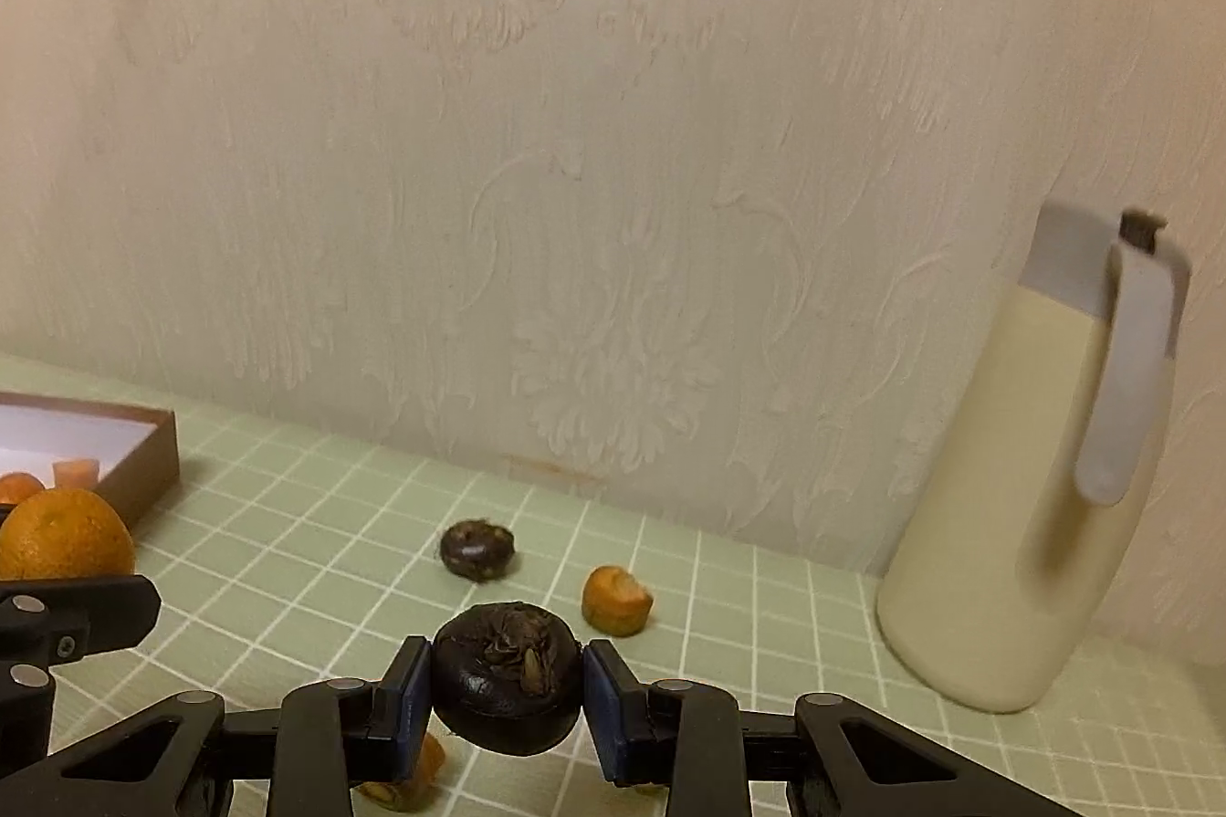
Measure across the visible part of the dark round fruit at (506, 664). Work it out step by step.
Real size ≈ 3.2 cm
Opposite edges: (506, 602), (506, 753)
Size in pixels = 753 - 602 = 151 px
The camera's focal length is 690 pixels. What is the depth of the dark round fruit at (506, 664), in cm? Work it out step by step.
Depth = focal length * real size / size in pixels = 690 * 3.2 / 151 = 14.6 cm
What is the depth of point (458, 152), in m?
0.407
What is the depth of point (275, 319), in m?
0.496
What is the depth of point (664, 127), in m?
0.365
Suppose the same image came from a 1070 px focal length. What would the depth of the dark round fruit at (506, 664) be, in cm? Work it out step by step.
Depth = focal length * real size / size in pixels = 1070 * 3.2 / 151 = 22.7 cm
